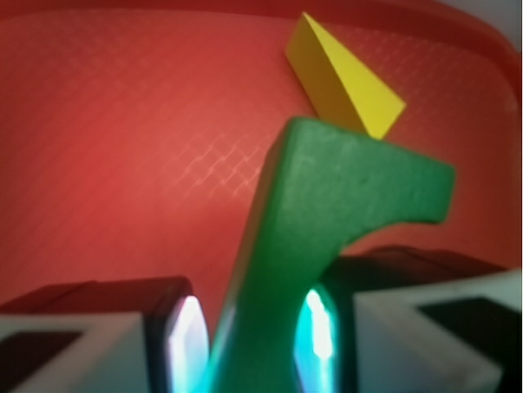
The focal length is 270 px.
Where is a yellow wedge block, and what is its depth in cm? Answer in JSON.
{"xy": [349, 97], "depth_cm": 11.1}
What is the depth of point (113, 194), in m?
0.132
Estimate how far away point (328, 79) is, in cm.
11.8
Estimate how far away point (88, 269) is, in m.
0.130
